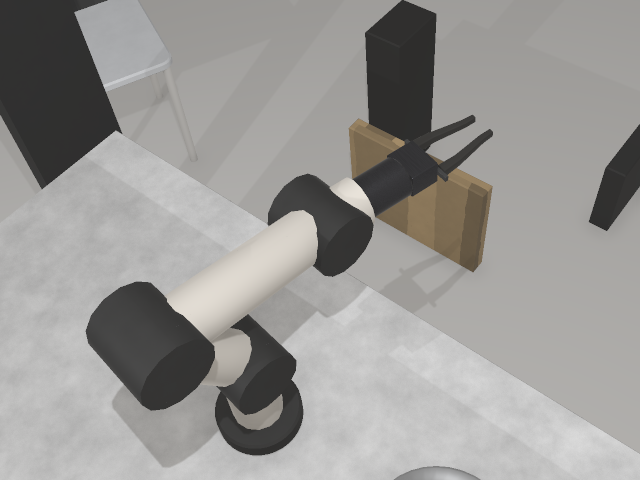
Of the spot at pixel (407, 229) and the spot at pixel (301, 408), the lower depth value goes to the spot at pixel (301, 408).
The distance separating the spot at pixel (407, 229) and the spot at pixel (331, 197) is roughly 1.43 m.
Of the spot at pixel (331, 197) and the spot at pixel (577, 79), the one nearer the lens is the spot at pixel (331, 197).
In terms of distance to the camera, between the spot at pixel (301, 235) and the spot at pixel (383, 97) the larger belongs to the spot at pixel (383, 97).
